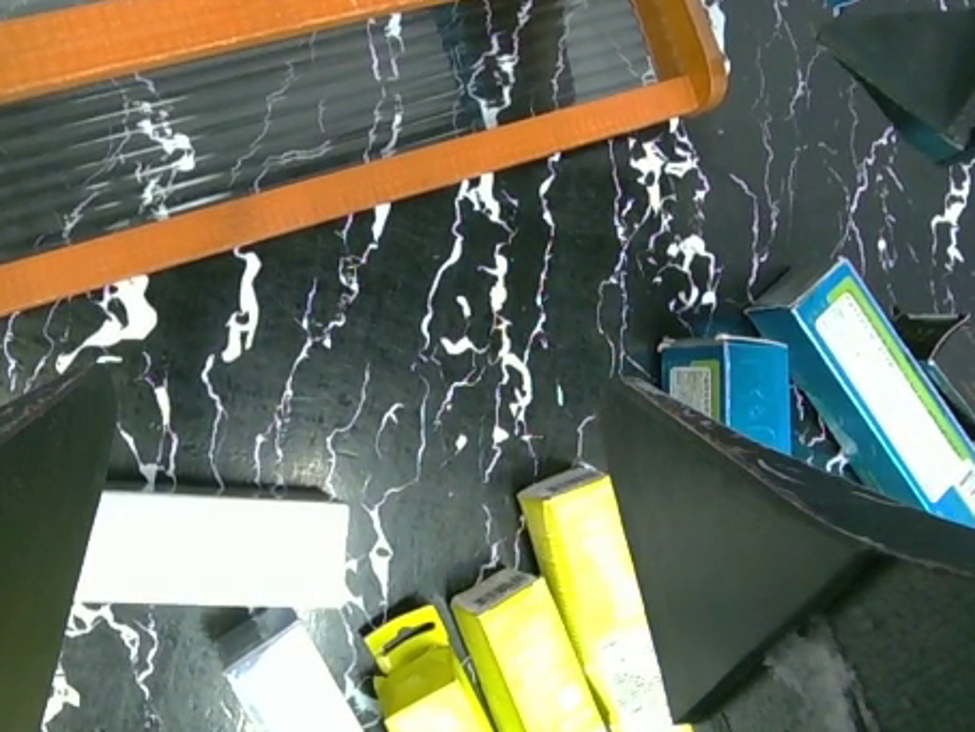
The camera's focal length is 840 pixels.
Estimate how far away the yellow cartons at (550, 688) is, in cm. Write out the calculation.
Real size ≈ 4.6 cm
Edge pixels: (491, 712), (582, 675)
Size in the image = sqrt((582 - 491)^2 + (712 - 675)^2) = 98 px
Distance = focal length * real size / size in the image = 840 * 4.6 / 98 = 39.4 cm
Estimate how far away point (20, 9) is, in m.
0.384
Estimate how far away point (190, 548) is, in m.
0.341
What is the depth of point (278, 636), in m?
0.344
